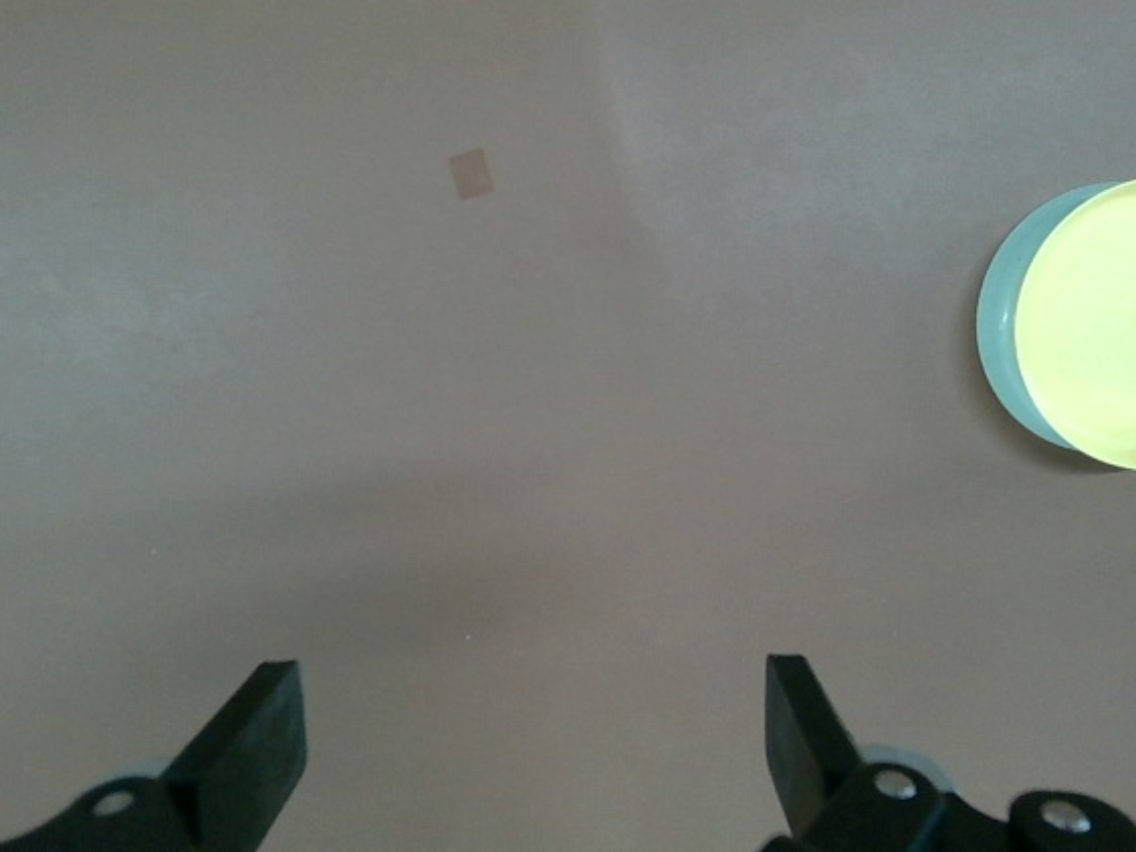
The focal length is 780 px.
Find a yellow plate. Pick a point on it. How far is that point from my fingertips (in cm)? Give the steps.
Where the fingertips would meet: pixel (538, 672), depth ≈ 16.4 cm
Yellow plate: pixel (1120, 307), depth ≈ 51.2 cm
Forward = object depth − fingertip depth = 51.2 − 16.4 = 34.8 cm
Right of the fingertips ≈ 36.3 cm
Down from the fingertips ≈ -10.7 cm
Total distance = √(forward² + right² + down²) = √(34.8² + 36.3² + (-10.7)²) = 51.4 cm
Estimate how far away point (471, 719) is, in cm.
55.5
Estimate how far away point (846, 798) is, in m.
0.102
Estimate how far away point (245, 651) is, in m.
0.553
